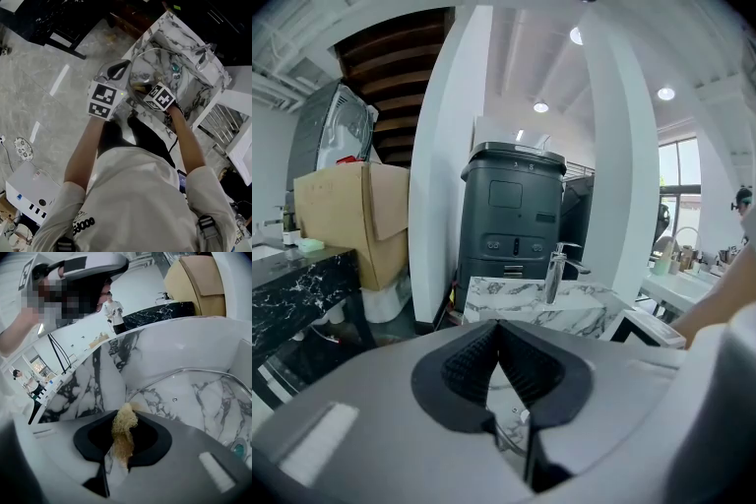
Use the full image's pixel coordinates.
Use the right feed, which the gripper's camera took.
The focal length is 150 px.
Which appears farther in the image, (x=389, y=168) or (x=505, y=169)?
(x=505, y=169)

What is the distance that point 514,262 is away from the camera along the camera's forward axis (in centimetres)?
76.6

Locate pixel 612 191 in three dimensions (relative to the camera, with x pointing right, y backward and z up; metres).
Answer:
(0.464, -0.526, 0.256)

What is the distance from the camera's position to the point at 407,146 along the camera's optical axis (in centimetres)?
160.5

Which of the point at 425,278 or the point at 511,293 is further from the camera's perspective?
the point at 425,278

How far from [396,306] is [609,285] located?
120.7 cm

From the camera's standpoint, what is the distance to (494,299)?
406 mm

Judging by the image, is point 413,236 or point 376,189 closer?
point 376,189

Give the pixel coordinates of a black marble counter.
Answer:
(267, 294)

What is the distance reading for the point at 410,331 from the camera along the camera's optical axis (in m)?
0.74

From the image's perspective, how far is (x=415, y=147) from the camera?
504 mm

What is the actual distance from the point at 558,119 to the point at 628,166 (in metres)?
5.87

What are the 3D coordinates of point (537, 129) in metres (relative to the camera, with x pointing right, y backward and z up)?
(1.156, -4.171, 4.208)

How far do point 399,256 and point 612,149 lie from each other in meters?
1.06

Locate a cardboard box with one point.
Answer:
(352,221)

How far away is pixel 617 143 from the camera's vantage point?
0.45 m

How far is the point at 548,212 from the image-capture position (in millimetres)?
748

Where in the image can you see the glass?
(509, 419)

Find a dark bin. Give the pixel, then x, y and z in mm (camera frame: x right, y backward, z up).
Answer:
[511, 212], at (36, -709, 190)

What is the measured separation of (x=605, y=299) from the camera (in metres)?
0.41

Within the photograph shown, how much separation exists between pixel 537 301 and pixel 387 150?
110.15 inches
